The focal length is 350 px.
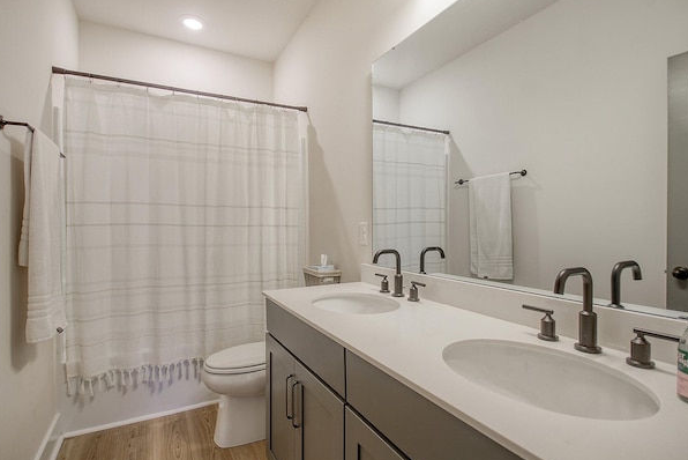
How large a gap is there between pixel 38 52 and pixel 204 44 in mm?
1326

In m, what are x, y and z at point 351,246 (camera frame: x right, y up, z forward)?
(0.04, -0.10, 2.03)

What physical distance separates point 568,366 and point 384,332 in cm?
46

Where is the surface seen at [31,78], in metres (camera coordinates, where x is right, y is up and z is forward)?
(-1.43, 0.69, 1.56)

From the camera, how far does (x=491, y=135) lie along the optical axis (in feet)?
4.03

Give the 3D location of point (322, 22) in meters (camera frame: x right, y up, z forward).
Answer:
(-0.14, 1.36, 2.24)

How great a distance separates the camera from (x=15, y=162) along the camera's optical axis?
1411mm

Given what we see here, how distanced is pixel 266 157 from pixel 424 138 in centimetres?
124

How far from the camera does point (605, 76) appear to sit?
2.96 feet

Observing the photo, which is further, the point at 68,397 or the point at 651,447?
the point at 68,397

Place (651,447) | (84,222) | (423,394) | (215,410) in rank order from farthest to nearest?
(215,410) → (84,222) → (423,394) → (651,447)

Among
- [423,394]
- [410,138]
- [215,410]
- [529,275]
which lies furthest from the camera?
[215,410]

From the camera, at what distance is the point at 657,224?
83cm

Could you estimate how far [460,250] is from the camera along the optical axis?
1.37 m

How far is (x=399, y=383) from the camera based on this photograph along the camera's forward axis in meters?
0.77

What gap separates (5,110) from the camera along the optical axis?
128cm

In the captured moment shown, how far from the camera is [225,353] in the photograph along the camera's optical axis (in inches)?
81.8

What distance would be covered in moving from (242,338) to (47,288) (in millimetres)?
1181

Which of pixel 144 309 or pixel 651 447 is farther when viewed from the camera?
pixel 144 309

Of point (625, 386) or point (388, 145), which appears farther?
point (388, 145)

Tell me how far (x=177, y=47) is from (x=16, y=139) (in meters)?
1.66

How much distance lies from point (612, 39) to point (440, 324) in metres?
0.91

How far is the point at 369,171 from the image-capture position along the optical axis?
1842 millimetres
